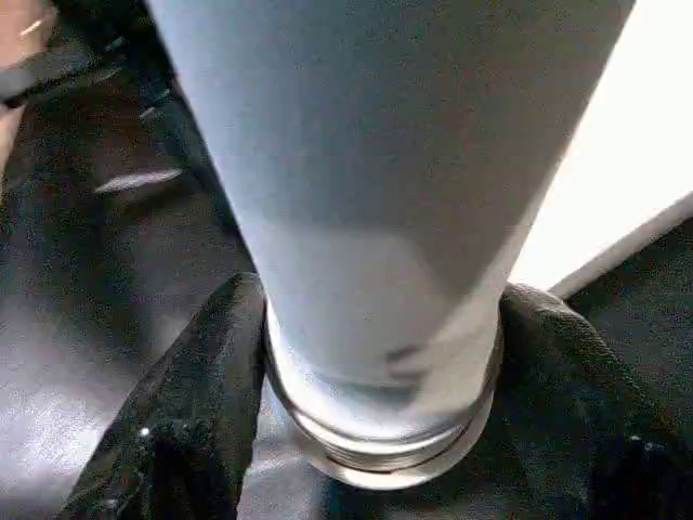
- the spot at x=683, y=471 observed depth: 5.4 cm.
